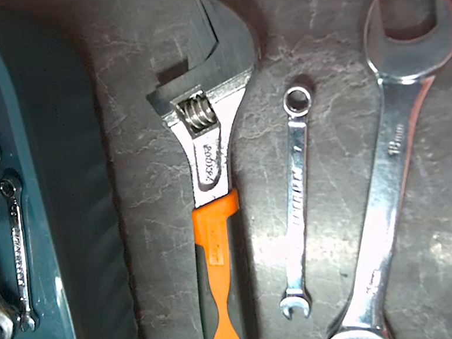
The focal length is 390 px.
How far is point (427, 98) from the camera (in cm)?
16.3
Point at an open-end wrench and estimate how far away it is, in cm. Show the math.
Pixel: (9, 182)
Opposite edges: (7, 170), (30, 330)
Size in the image = √((30 - 7)² + (330 - 170)²) = 162 px
Real size ≈ 10.0 cm
Distance = focal length × real size / size in the image = 390 × 10.0 / 162 = 24.1 cm
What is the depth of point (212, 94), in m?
0.175
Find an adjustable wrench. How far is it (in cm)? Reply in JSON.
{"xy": [196, 105], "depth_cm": 17.9}
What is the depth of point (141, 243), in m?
0.220
